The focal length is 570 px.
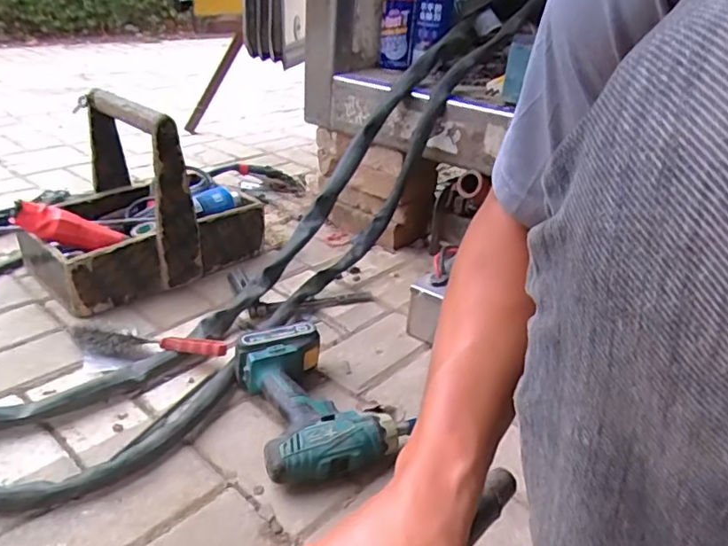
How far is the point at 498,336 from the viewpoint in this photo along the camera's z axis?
34.7 cm

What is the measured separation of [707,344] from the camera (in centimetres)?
14.3

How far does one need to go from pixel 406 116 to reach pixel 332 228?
0.29 metres

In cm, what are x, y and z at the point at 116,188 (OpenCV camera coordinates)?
(-43.4, -14.8, 99.4)

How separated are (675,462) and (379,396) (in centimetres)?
58.2

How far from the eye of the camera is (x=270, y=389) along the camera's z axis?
669 millimetres

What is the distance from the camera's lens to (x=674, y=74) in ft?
0.47

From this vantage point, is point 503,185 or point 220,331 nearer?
point 503,185

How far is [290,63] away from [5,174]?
704mm

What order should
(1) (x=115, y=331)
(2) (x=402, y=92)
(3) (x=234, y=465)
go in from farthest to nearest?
(2) (x=402, y=92) > (1) (x=115, y=331) > (3) (x=234, y=465)

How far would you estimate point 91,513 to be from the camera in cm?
54.9

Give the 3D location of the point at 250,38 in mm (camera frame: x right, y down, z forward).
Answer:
(-222, -459, 1114)

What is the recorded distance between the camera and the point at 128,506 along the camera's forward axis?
1.846 ft

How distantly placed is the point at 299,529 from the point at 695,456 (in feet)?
1.56

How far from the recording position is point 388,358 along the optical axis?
2.621 feet

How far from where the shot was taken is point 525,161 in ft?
1.09

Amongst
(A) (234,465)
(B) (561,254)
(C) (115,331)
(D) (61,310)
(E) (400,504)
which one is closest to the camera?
(B) (561,254)

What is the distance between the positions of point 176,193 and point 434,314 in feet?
1.40

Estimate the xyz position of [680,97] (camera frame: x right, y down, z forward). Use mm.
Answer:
(77, -43, 142)

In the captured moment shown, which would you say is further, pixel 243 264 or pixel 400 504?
pixel 243 264

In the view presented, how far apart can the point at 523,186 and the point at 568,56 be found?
0.10 metres

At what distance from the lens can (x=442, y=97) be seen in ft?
2.99

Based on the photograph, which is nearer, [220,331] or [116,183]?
[220,331]
